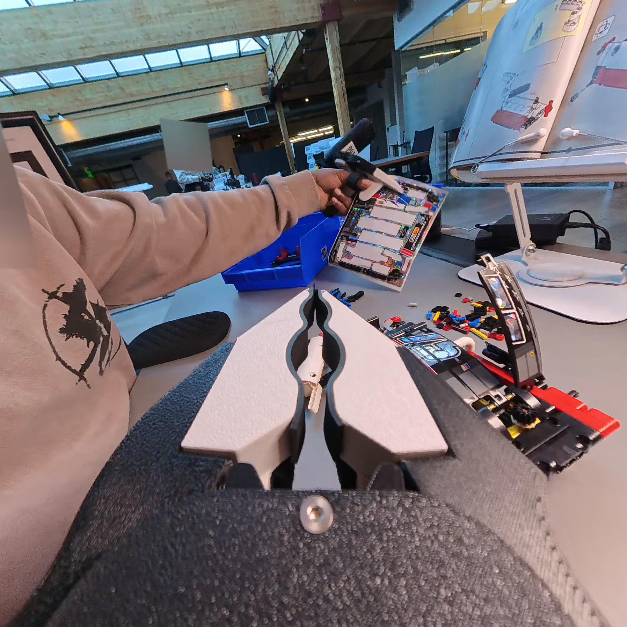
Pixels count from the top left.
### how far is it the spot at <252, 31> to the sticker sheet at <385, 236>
587.9 centimeters

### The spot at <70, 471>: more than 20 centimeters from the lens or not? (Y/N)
Y

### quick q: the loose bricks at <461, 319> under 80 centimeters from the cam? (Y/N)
Y

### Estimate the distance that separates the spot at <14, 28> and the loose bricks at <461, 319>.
631.0 centimeters

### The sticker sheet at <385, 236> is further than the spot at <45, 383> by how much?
24.2 centimeters

